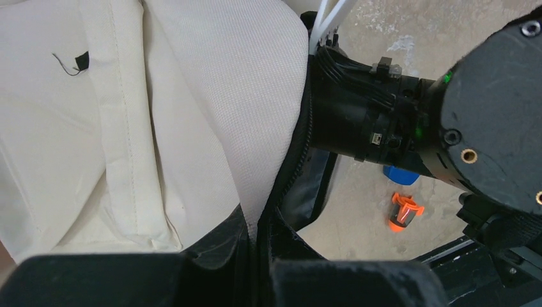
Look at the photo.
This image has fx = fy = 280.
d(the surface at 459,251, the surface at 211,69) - 44 centimetres
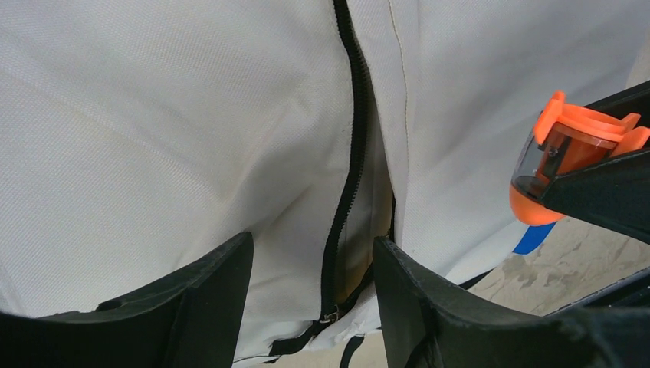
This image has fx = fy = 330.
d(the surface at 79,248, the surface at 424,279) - 15 centimetres
